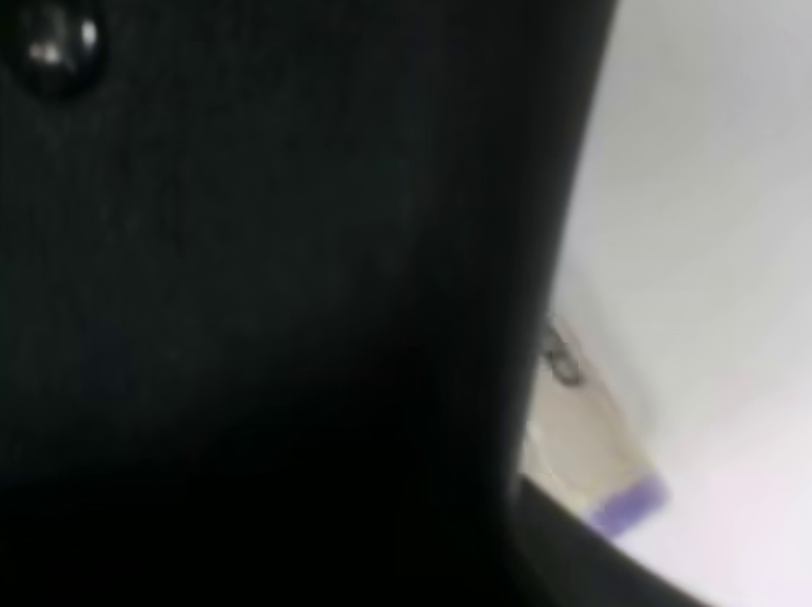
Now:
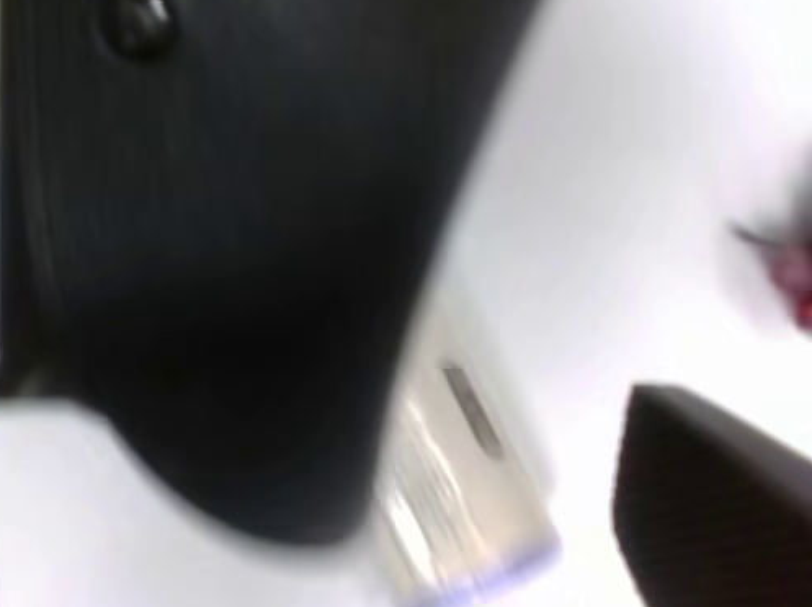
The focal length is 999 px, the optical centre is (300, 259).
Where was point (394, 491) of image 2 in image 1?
hidden
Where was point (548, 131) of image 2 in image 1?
[648, 24]
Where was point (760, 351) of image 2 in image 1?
out of view
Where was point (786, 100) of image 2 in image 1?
out of view
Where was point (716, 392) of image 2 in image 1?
out of view
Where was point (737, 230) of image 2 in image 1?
out of view
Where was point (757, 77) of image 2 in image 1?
out of view
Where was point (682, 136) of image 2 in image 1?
out of view
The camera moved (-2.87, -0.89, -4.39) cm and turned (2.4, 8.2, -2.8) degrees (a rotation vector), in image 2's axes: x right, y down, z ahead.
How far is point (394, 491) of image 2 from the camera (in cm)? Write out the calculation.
Same point in image 1: hidden, so can't triangulate
Depth by eye ≈ 37.8 cm
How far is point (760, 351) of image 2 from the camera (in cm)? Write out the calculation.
Same point in image 1: out of view, so can't triangulate
Depth by eye ≈ 38.9 cm
